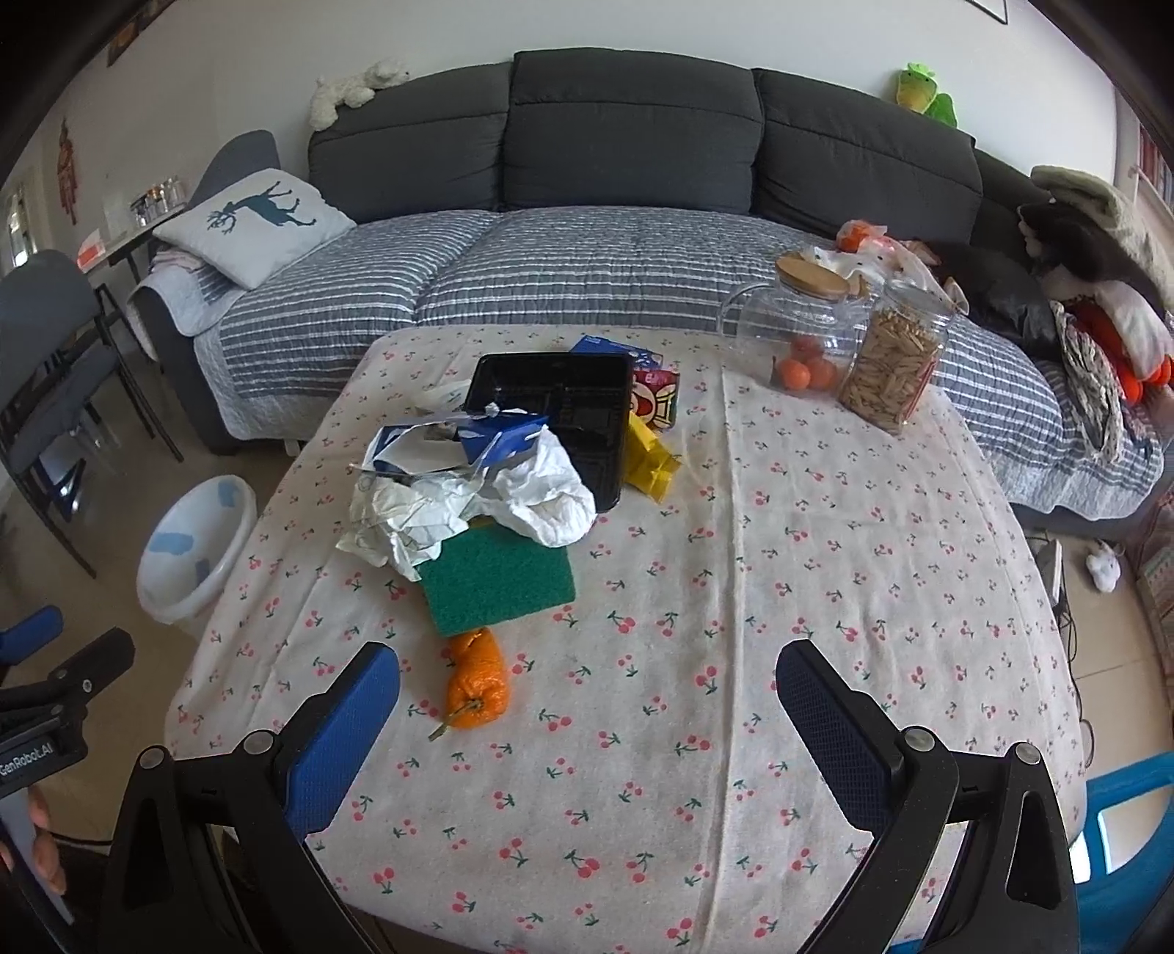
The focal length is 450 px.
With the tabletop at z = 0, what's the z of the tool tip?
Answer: The drop is 0.132 m.
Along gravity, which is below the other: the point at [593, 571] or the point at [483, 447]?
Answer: The point at [593, 571] is lower.
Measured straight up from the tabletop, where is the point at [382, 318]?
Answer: It's 0.017 m up.
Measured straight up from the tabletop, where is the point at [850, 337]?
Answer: It's 0.072 m up.
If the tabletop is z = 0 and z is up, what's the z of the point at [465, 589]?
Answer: It's 0.038 m up.
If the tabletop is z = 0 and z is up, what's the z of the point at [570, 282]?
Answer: It's 0.046 m up.
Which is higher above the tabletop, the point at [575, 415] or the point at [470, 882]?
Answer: The point at [575, 415] is higher.
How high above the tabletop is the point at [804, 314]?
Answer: Its height is 0.088 m.
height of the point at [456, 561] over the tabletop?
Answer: Its height is 0.053 m.
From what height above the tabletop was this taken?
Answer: It's 0.254 m up.
